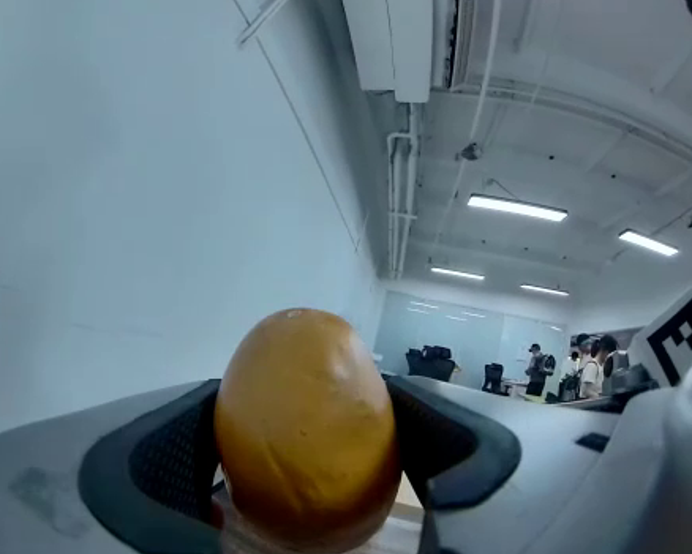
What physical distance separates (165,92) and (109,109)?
15.9 cm

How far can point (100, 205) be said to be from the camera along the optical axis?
318mm

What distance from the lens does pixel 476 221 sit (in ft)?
13.346

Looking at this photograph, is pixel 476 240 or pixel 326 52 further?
pixel 476 240

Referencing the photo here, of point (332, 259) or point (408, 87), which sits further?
point (332, 259)

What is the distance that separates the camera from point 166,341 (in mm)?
568

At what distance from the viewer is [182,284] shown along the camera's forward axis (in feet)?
1.949

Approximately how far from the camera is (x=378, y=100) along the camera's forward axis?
2.054m

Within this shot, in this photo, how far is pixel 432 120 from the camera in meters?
2.244

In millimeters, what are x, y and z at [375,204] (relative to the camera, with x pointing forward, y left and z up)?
(3568, -464, 1104)

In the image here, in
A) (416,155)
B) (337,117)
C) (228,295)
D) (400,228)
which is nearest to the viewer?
(228,295)

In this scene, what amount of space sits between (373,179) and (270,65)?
2.528m

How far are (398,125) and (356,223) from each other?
1204 mm

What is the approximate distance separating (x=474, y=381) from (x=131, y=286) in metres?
6.097

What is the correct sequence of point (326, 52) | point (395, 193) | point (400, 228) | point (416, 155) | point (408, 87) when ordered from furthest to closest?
point (400, 228) > point (395, 193) > point (416, 155) > point (408, 87) > point (326, 52)

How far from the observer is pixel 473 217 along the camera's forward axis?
395.9cm

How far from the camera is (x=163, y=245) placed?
503 mm

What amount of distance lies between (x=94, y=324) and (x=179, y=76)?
652 mm

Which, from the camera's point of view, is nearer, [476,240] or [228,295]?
[228,295]

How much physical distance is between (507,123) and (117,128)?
2994 mm

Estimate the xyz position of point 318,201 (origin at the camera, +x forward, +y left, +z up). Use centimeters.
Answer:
(147.5, 17.0, 48.9)

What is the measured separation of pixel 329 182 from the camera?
1601mm

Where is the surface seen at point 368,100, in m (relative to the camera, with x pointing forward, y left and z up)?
(1.926, -0.270, 1.647)
